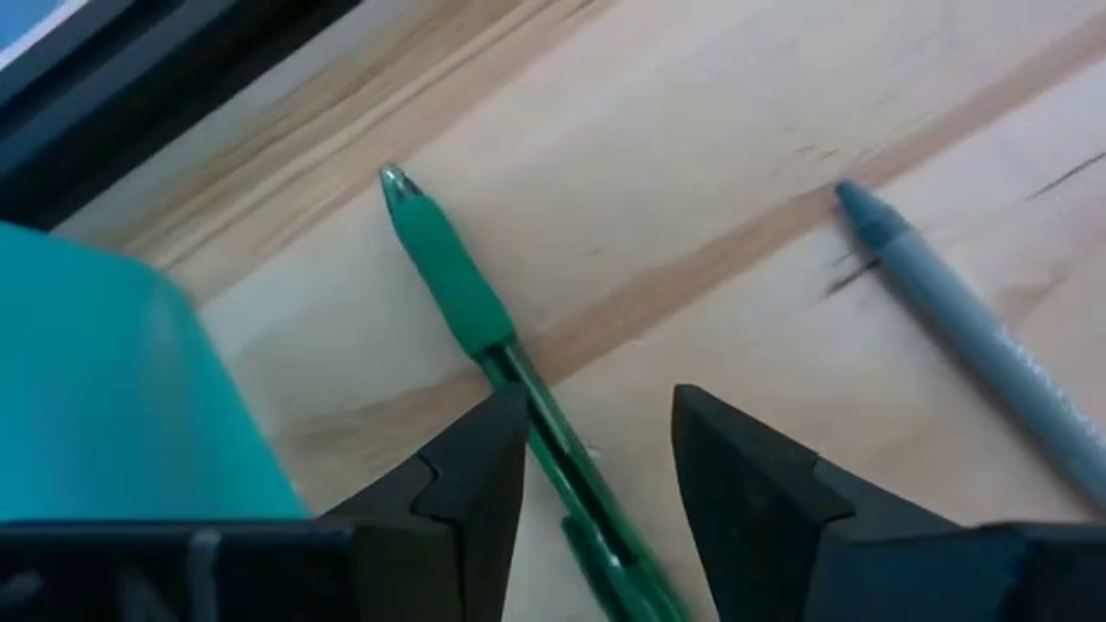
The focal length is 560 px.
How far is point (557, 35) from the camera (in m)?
0.119
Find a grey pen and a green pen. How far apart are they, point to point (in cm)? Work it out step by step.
Grey pen: at (968, 337), depth ~ 10.7 cm
Green pen: at (453, 275), depth ~ 11.6 cm
Offset in the image plane ~ 10.1 cm
Depth offset = 11.6 - 10.7 = 0.9 cm
Total distance = sqrt(offset in the image plane**2 + depth offset**2) = sqrt(10.1**2 + 0.9**2) = 10.1 cm
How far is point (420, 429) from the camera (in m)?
0.123
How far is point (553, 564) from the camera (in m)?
0.119
